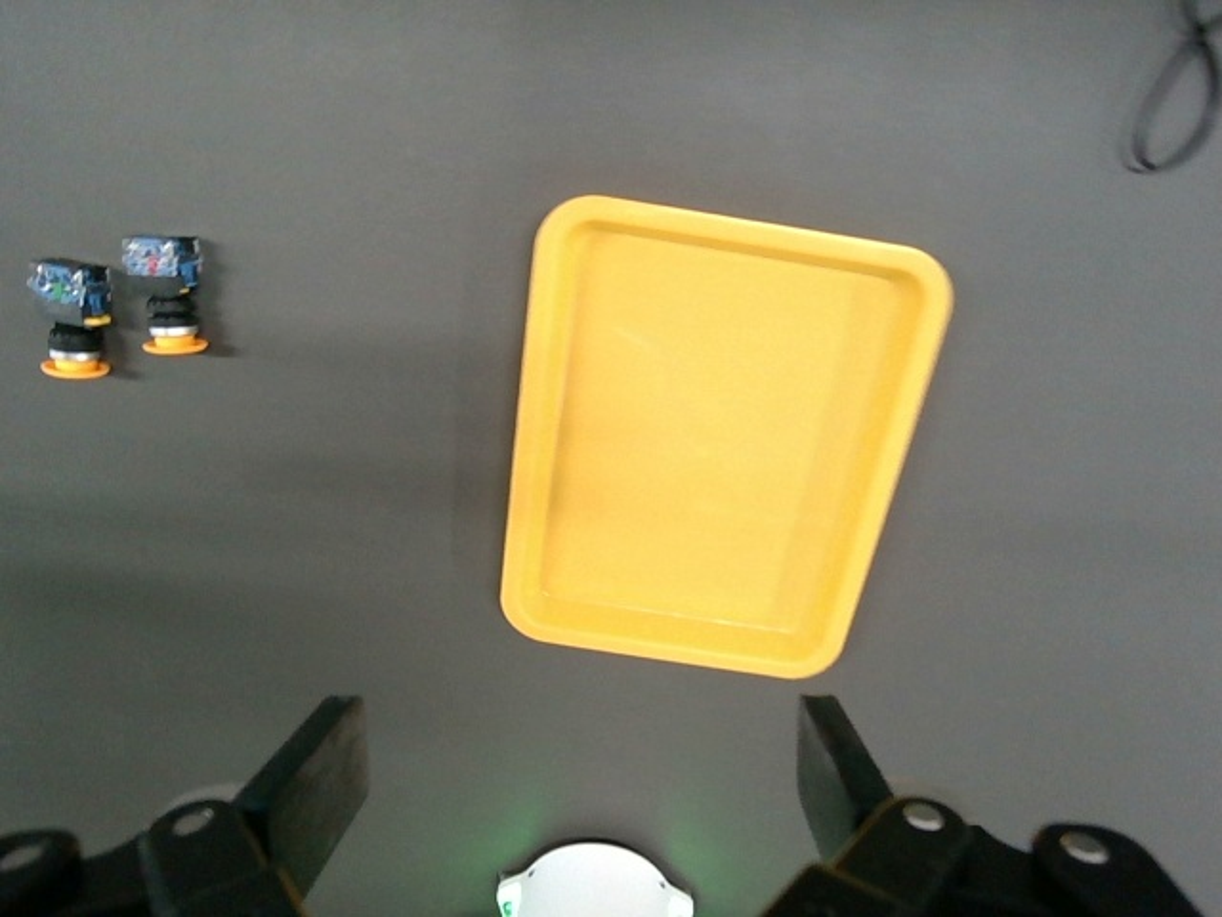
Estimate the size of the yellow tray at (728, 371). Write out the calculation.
Physical size: about 26.6 cm
Opposite edges: (520, 410), (898, 472)
Size in pixels = sqrt((898 - 520)^2 + (472 - 410)^2) = 383 px
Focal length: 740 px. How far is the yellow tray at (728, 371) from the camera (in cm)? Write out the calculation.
Depth = focal length * physical size / size in pixels = 740 * 26.6 / 383 = 51.4 cm
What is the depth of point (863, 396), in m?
0.520
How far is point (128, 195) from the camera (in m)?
0.495
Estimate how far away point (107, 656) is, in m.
0.641
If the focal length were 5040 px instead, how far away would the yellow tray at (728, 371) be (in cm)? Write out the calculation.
Depth = focal length * physical size / size in pixels = 5040 * 26.6 / 383 = 350.0 cm
